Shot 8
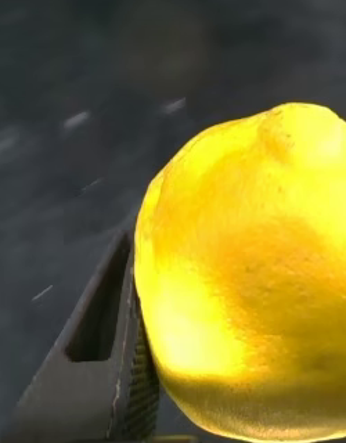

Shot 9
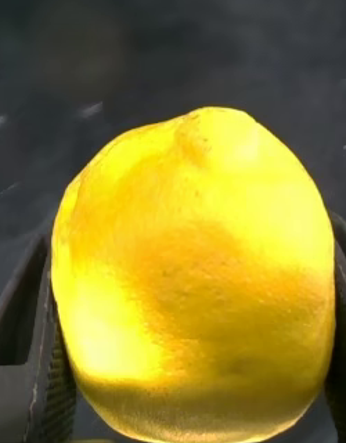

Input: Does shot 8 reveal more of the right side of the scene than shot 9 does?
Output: No
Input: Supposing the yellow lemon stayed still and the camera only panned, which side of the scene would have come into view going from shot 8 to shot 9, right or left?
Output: Right
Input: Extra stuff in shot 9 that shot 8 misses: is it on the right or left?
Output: Right
